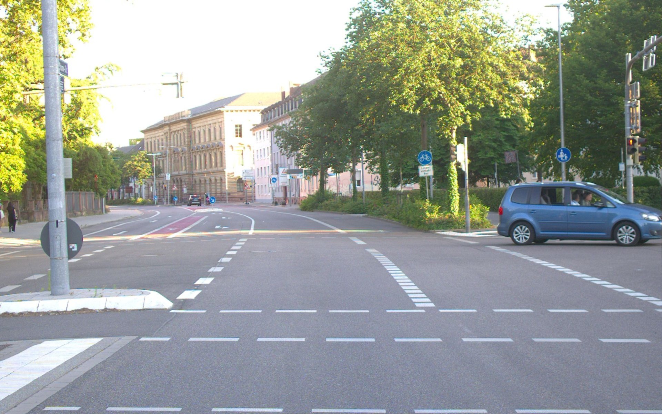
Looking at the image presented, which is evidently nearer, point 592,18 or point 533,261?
point 533,261

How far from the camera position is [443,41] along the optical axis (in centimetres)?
4084

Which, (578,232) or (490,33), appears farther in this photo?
(490,33)

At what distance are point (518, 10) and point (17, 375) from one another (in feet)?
113

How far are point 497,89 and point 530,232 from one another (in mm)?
12010

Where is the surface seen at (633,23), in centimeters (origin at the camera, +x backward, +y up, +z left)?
(-4706, 708, -1214)

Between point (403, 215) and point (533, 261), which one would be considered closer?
point (533, 261)

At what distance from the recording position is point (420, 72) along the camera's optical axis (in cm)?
4132

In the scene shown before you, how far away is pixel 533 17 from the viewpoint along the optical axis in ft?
135

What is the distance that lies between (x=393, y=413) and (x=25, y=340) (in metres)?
5.76

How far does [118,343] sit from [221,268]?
38.7ft

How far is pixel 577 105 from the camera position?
52.6 m

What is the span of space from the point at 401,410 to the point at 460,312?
6894 mm

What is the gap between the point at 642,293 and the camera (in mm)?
17797

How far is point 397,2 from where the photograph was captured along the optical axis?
50088 millimetres

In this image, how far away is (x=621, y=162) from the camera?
1892 inches

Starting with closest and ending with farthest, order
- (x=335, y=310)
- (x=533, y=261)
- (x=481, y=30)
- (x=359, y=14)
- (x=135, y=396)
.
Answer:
(x=135, y=396) < (x=335, y=310) < (x=533, y=261) < (x=481, y=30) < (x=359, y=14)

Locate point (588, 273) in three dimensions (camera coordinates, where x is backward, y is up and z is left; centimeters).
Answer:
(-2155, -128, -474)

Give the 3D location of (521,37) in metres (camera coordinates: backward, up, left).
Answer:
(-42.63, 5.93, -6.96)

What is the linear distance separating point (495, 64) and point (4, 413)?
36399mm

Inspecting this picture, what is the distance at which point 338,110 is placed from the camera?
219 feet

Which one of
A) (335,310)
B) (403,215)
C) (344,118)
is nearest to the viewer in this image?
(335,310)

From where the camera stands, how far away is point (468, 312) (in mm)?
15093
